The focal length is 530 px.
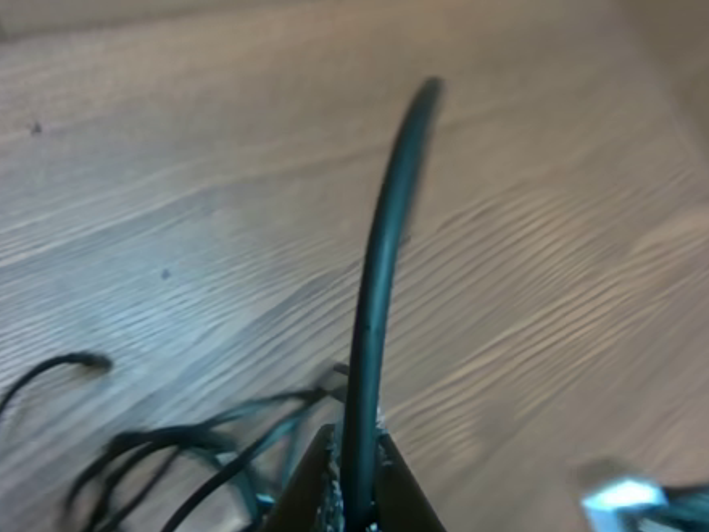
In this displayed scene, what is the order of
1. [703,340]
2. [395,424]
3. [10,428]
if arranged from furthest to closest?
[703,340] → [395,424] → [10,428]

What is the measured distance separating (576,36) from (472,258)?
0.379 metres

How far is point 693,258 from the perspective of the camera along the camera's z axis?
24.80 inches

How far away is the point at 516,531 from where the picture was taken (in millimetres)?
431

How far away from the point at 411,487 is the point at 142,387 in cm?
32.5

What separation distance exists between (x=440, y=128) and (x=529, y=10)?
0.250 metres

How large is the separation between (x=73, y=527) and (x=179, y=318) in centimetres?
14.2

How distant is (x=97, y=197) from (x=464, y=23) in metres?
0.438

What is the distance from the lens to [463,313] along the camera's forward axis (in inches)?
18.60

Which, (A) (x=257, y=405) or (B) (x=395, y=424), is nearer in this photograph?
(A) (x=257, y=405)

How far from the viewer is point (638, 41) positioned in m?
0.723

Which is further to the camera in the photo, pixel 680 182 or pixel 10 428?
pixel 680 182

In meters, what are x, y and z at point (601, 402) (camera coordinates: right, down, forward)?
(0.243, 0.134, 0.507)

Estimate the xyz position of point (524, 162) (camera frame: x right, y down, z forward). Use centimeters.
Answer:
(18.3, -11.2, 56.1)

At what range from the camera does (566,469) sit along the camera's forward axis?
468mm

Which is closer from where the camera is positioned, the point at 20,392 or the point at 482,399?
the point at 20,392

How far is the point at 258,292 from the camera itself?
40.4 centimetres

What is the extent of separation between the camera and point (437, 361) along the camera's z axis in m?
0.447

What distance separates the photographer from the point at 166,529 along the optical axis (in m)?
0.334

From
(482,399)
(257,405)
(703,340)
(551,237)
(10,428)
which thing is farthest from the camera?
(703,340)

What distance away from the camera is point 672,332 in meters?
0.576

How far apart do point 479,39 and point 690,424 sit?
1.574 feet

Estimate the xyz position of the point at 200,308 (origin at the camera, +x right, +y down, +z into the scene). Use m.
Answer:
(-0.112, 0.031, 0.383)
